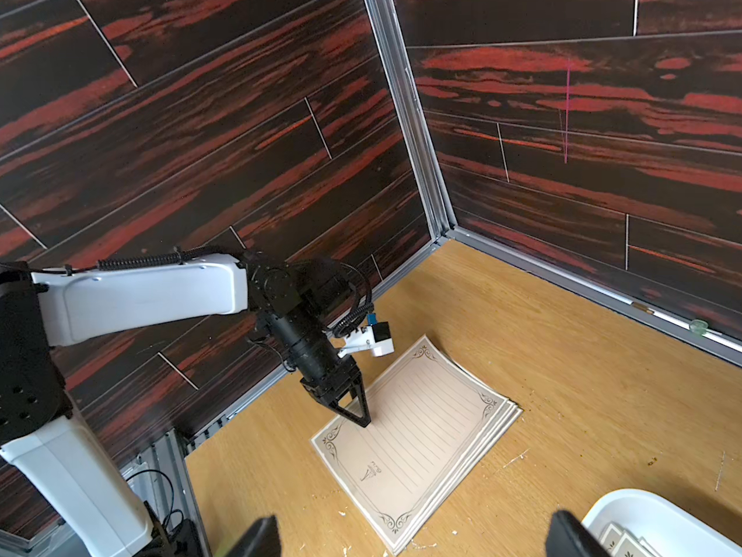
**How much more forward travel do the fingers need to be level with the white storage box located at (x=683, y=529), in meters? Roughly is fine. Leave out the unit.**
0.20

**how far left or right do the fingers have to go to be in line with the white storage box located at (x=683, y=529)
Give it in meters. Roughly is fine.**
0.28 right

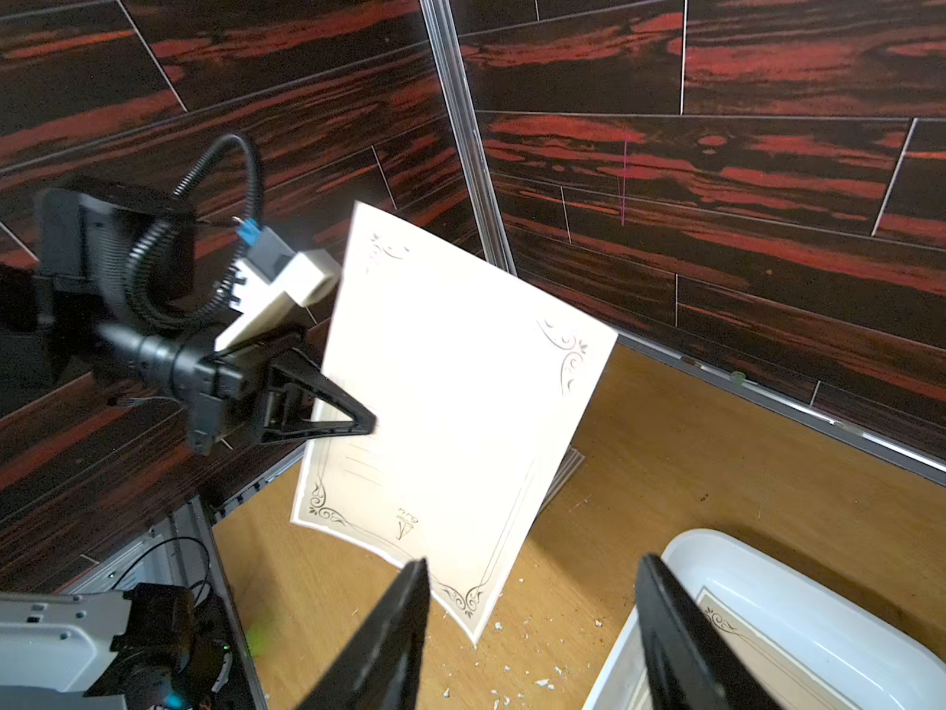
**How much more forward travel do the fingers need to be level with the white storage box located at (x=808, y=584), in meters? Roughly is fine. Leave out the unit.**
0.19

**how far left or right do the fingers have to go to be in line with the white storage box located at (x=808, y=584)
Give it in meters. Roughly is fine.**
0.27 right

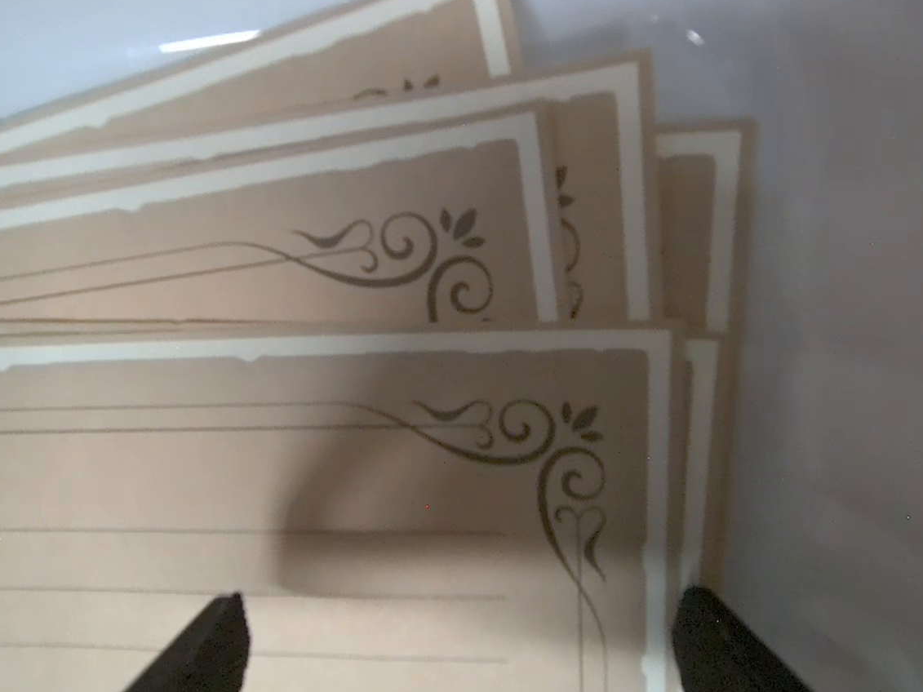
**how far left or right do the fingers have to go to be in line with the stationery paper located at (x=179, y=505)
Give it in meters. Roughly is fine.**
0.05 left

